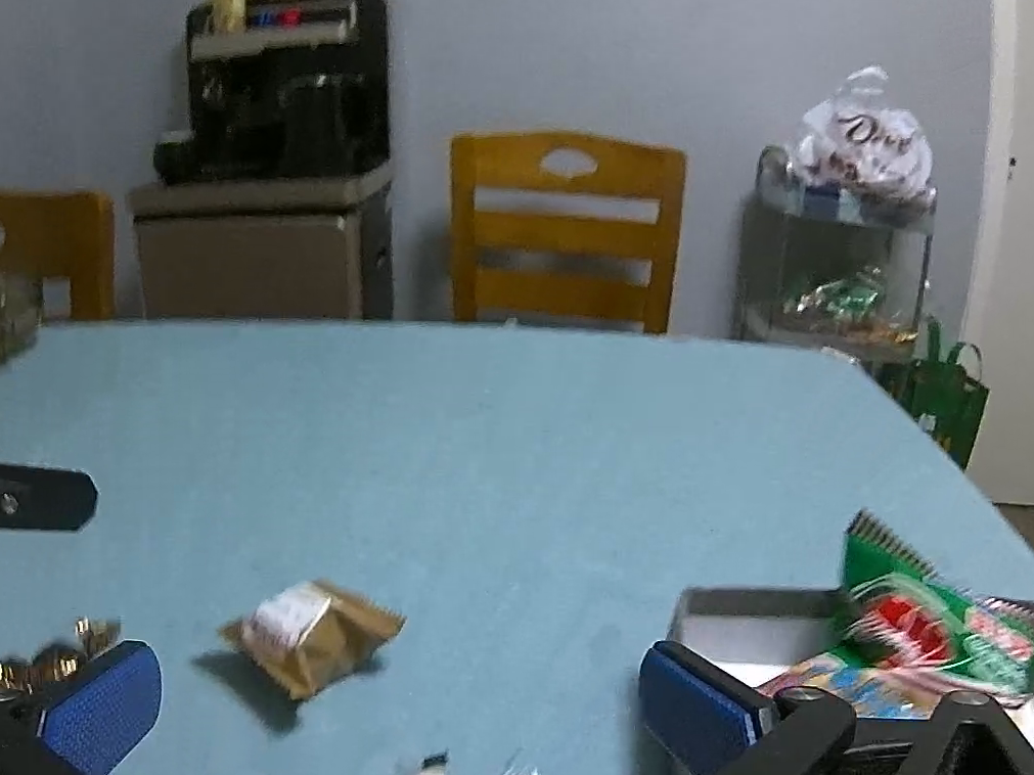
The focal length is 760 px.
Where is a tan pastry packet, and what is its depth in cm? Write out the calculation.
Position in the image: (310, 634)
Edges: (288, 588), (342, 677)
Span in the image = √((342 − 288)² + (677 − 588)²) = 104 px
Physical span ≈ 4.1 cm
Distance = focal length × physical span ÷ span in the image = 760 × 4.1 ÷ 104 = 30.0 cm
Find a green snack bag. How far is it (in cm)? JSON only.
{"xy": [906, 621], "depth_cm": 20.7}
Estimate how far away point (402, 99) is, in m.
1.38
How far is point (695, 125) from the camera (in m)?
1.30
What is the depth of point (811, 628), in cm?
27.5
